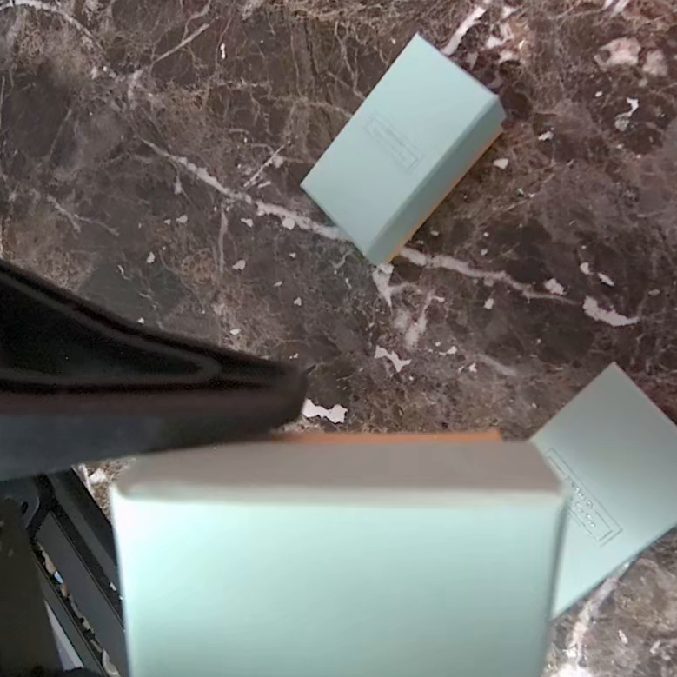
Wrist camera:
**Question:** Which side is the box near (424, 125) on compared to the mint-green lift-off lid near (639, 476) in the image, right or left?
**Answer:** left

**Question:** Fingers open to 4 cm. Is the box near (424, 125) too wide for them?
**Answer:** yes

